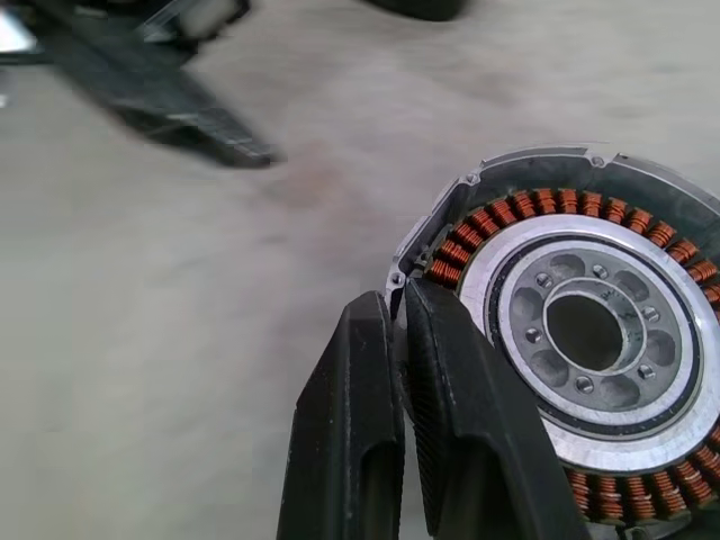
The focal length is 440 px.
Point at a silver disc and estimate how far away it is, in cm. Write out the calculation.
Location: (585, 339)
Edges: (532, 219), (682, 456)
Span in the image = √((682 − 532)² + (456 − 219)²) = 280 px
True span ≈ 5.7 cm
Depth = focal length × true span ÷ span in the image = 440 × 5.7 ÷ 280 = 9.0 cm
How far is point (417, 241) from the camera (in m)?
0.105
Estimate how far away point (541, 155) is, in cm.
11.2
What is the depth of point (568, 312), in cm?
10.0
